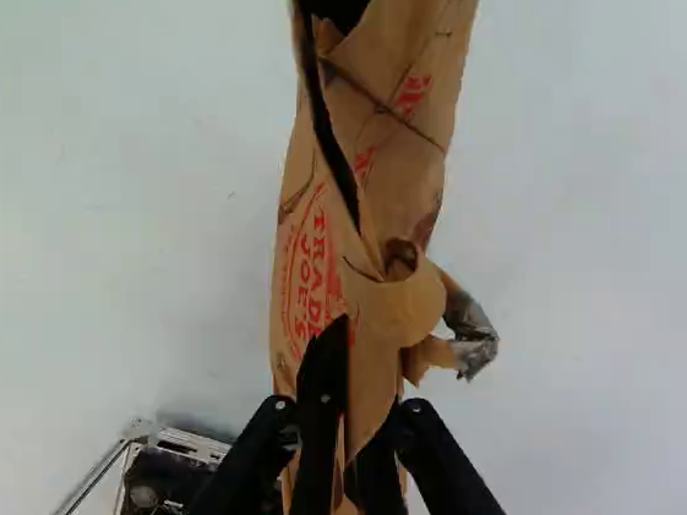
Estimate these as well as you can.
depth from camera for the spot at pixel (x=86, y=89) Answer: 23.0 inches
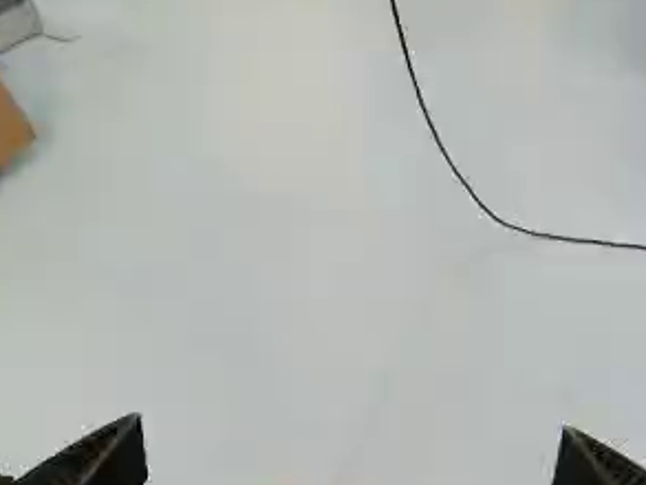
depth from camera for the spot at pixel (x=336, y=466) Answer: 40.1 inches
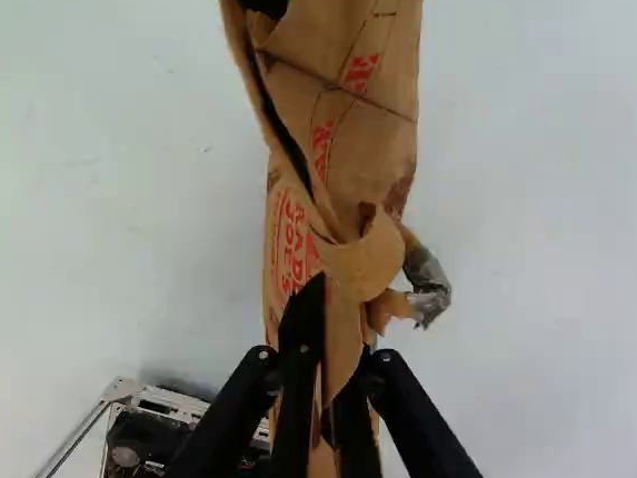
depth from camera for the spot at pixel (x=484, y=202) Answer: 21.5 inches
